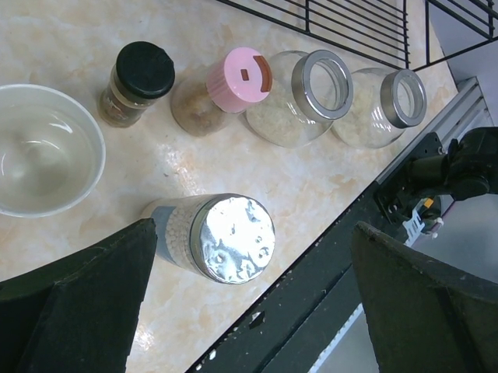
Taking image rows numbered from the bottom, is the row of the white cup minus the row of the silver-lidded jar positive or negative?
positive
Drawing a vertical line through the silver-lidded jar, how many of the white cup and the silver-lidded jar lie strictly to its right in the picture: none or one?
none
Sweeping the white cup away from the silver-lidded jar means moving it which way in the image, right or left?
left
Ranking the objects by how close they appear to the image's bottom edge, closest first, does the silver-lidded jar rank above the white cup?
yes
